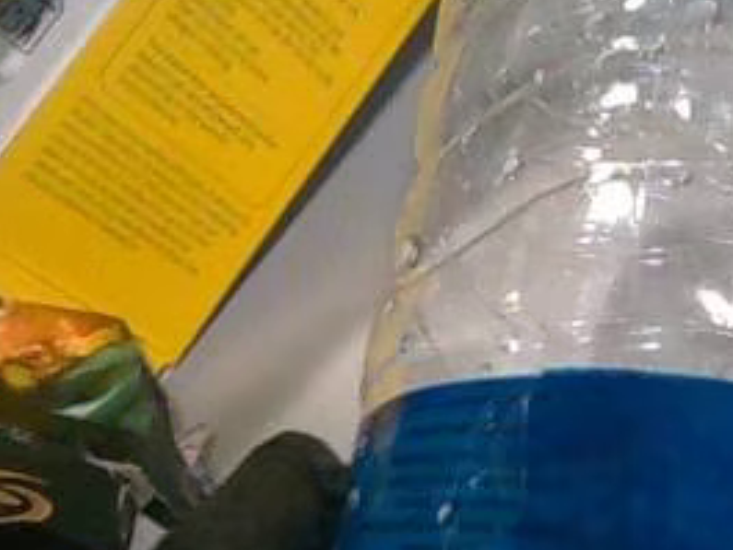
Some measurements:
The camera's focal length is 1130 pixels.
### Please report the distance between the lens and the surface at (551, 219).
About 0.082 m

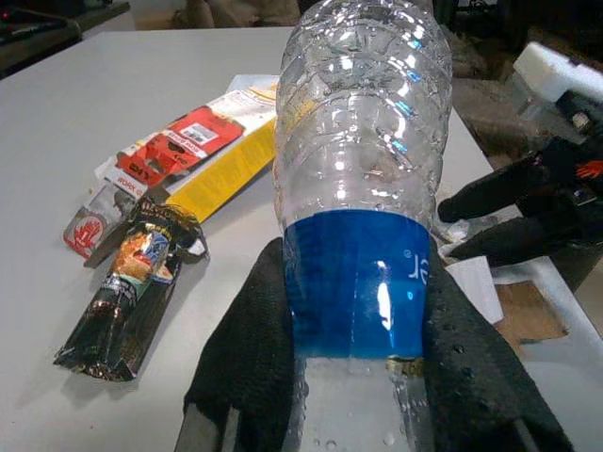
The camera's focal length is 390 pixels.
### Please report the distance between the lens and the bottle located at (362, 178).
About 0.072 m

